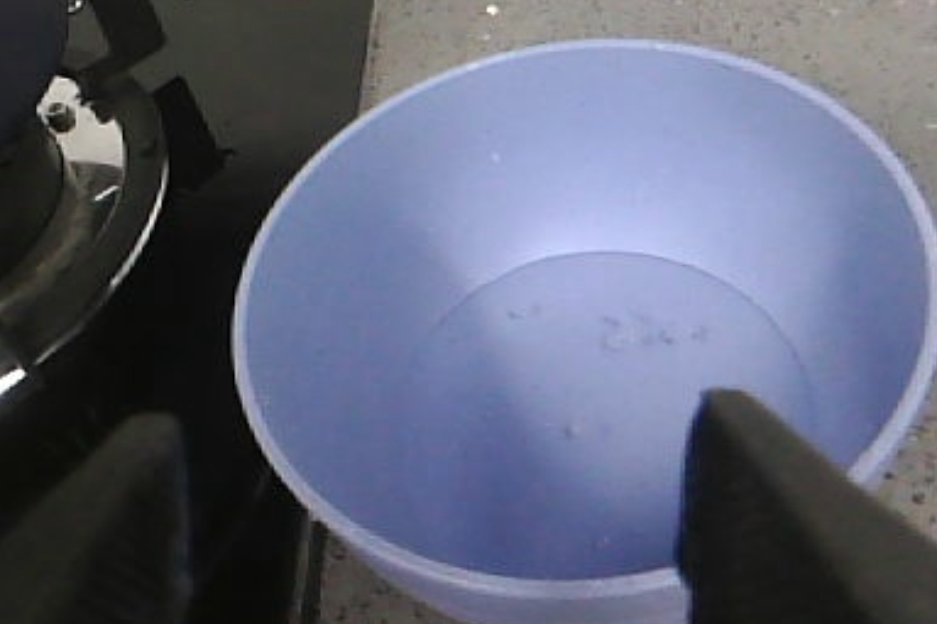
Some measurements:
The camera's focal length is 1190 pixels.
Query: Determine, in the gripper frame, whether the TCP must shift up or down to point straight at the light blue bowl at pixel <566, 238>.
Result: Down.
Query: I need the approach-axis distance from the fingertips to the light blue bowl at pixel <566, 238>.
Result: 8.3 inches.
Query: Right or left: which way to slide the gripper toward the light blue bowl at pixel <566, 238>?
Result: Right.
